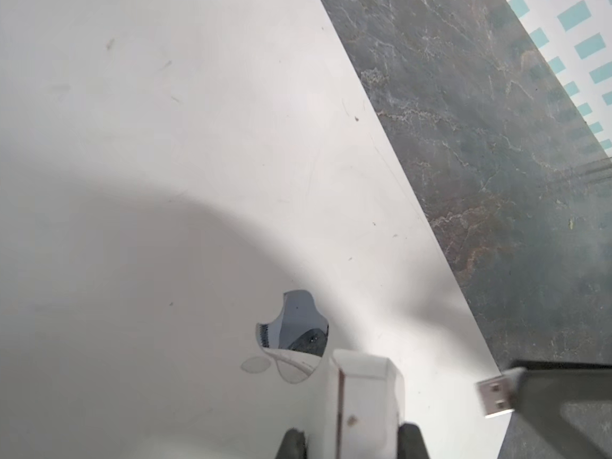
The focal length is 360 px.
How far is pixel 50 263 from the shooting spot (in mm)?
103

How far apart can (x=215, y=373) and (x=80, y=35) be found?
4.16 inches

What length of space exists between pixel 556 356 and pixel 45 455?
37.7cm

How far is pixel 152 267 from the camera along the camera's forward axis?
0.116 m

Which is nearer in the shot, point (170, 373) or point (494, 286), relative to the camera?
point (170, 373)

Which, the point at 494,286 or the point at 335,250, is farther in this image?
the point at 494,286

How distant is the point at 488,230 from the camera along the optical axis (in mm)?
272

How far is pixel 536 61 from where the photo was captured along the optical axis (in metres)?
0.419

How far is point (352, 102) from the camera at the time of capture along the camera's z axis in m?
0.181

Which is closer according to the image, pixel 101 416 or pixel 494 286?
pixel 101 416

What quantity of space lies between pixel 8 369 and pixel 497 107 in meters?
0.370

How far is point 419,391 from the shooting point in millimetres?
178

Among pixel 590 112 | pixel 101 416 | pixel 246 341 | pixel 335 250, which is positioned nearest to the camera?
pixel 101 416

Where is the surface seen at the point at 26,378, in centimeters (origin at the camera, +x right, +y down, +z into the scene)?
(-7.1, 3.6, 9.9)

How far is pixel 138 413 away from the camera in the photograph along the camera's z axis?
110 millimetres

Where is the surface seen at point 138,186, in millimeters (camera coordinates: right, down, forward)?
(-51, -12, 118)

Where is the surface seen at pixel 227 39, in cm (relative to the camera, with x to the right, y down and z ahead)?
(-2.9, -6.9, 14.7)

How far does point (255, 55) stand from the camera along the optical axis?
6.04 inches

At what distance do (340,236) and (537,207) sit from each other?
28.8cm

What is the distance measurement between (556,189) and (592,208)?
0.135 metres

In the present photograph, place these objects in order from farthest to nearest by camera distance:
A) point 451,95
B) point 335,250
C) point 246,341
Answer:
point 451,95, point 335,250, point 246,341

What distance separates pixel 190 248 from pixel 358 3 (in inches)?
7.15

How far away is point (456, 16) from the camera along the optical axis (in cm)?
30.5
